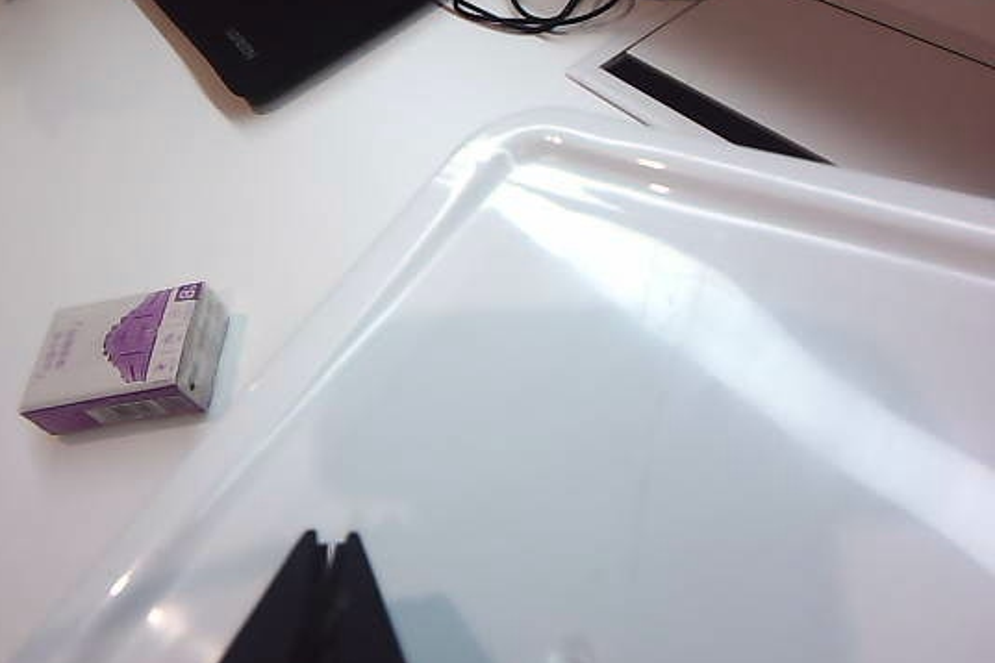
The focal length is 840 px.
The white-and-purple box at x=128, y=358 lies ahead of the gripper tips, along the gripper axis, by 20.4cm.
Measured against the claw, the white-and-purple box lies left.
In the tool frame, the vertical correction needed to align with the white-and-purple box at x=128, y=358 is 14.0cm down.
